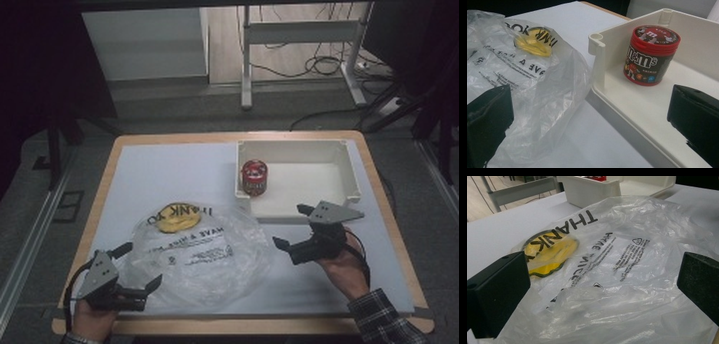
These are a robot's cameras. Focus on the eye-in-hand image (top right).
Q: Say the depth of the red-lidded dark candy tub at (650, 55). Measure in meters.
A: Around 0.214 meters
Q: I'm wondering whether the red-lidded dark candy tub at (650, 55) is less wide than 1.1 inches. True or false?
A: False
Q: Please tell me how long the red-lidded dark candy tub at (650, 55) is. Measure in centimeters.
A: Around 9.3 centimeters
